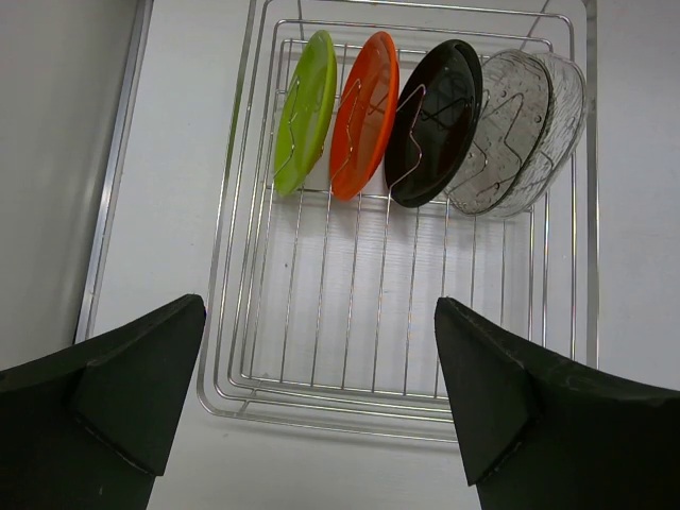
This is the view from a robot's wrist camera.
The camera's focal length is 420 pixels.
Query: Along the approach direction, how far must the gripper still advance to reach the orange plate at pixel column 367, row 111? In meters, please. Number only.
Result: 0.25
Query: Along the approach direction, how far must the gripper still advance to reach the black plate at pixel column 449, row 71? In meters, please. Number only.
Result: 0.27
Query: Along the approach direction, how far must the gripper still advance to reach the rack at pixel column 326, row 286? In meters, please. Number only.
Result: 0.17
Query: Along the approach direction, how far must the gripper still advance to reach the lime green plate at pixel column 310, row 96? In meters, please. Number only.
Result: 0.25
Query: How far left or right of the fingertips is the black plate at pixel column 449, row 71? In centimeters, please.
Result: 10 right
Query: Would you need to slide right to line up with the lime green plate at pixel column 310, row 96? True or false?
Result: False.
